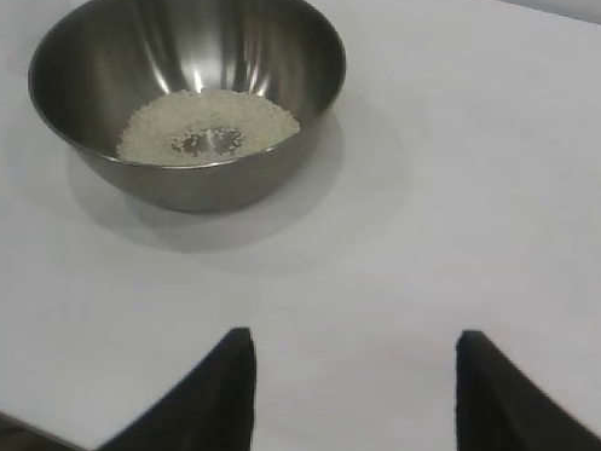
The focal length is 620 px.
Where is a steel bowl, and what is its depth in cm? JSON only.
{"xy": [146, 40], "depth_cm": 51.5}
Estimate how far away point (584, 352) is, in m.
0.409
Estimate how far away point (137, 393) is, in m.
0.378
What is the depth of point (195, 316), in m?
0.414
